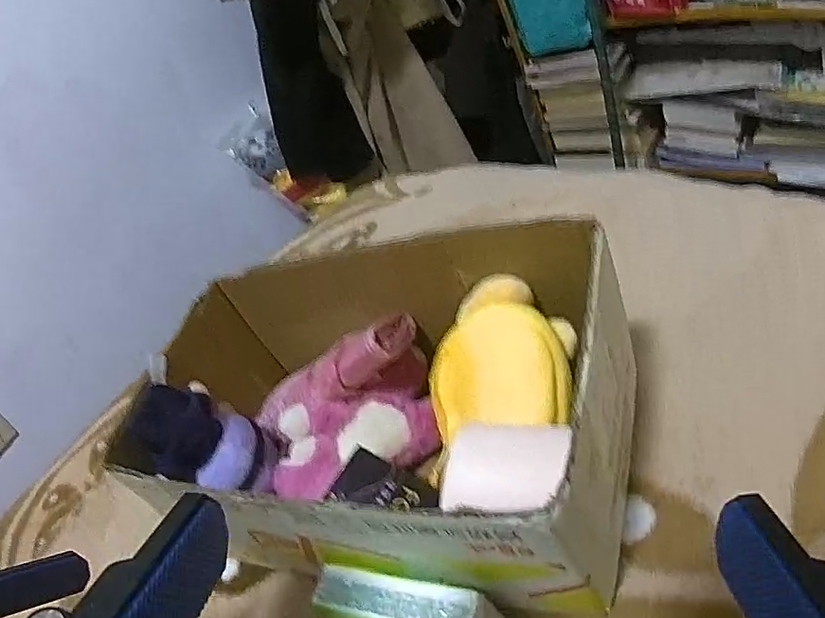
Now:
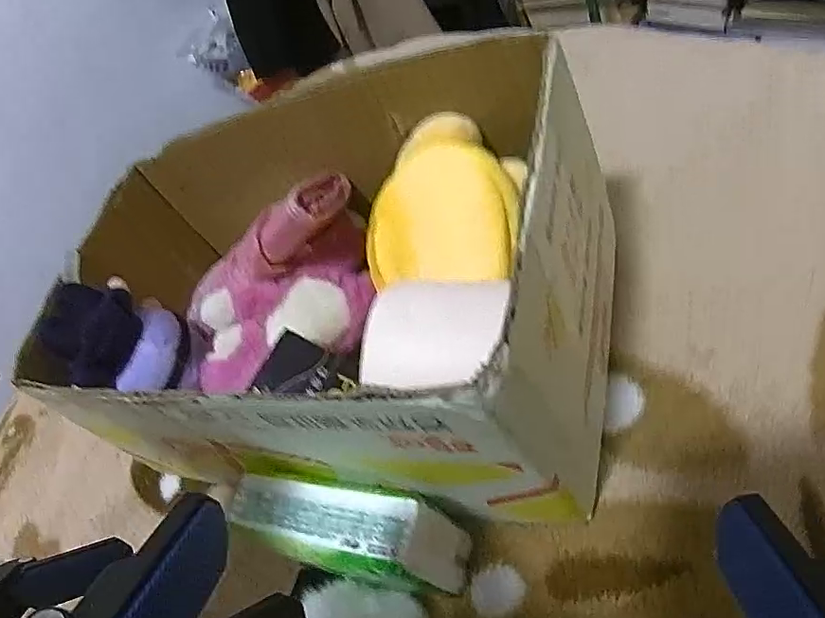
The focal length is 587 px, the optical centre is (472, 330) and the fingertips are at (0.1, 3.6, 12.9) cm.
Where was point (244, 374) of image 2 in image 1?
[319, 480]
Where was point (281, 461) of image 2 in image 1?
[356, 555]
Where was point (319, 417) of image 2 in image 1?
[418, 526]
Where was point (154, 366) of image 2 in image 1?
[232, 465]
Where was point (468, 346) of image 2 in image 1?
[537, 480]
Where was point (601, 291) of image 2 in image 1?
[625, 427]
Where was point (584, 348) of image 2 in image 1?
[612, 477]
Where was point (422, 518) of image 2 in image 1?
[480, 605]
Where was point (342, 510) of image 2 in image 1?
[413, 596]
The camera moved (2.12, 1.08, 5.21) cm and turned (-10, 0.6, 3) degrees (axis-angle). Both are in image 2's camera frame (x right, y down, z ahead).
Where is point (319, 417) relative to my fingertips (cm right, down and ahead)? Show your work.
Match in image 1: (418, 526)
Lens distortion: small
With the camera's turn undone = (418, 526) rotated by (10, -0.6, -3) degrees = (421, 420)
Parallax in x = 421 - 319 = 102 px
Pixels from centre = 421 - 472 = -51 px
Depth = (focal length * move right - pixels from centre * move ahead) / parallax = (587 * 2.12 - (-51) * 5.21) / 102 = (1244.44 - (-265.71)) / 102 = 1510.15 / 102 = 14.8 cm
Right of the camera: about -4.0 cm
Down from the camera: about 2.3 cm
Offset = (right, down, depth) - fingertips = (-4.0, 2.3, 14.8) - (0.1, 3.6, 12.9) = (-4.1, -1.3, 1.9) cm
Is that point where the fingertips would close? no
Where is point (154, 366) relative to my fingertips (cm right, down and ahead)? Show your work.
Match in image 1: (232, 465)
Lens distortion: too large to triangulate
Depth by eye: about 24.8 cm
Right of the camera: about -15.0 cm
Down from the camera: about 1.7 cm
Offset = (right, down, depth) - fingertips = (-15.0, 1.7, 24.8) - (0.1, 3.6, 12.9) = (-15.1, -1.9, 11.9) cm
Is that point where the fingertips would close? no
